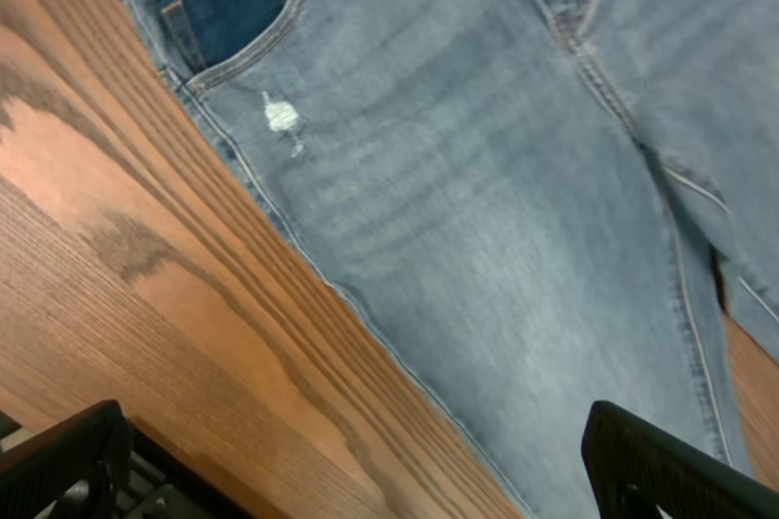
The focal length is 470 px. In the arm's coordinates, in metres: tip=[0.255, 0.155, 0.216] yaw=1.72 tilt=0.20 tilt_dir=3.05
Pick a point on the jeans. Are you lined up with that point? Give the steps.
Jeans: pixel (512, 156)
Spot straight below the gripper: (342, 219)
Offset right in the image ≈ 0.112 m
Offset up in the image ≈ 0.044 m
Image right, in the arm's axes = (cos(yaw), sin(yaw)) = (cos(1.72), sin(1.72)) = (-0.149, 0.989)
Image up, in the arm's axes = (-sin(yaw), cos(yaw)) = (-0.989, -0.149)
Move = offset right × image right + offset up × image up = 0.112 × (-0.149, 0.989) + 0.044 × (-0.989, -0.149) = (-0.060, 0.104) m
New position = tip + move = (0.255, 0.155) + (-0.060, 0.104) = (0.195, 0.259) m
Distance to move = √((-0.060)² + 0.104²) = 0.120 m
Lined up (within 0.02 m)? 0.120 ≥ 0.02, so no
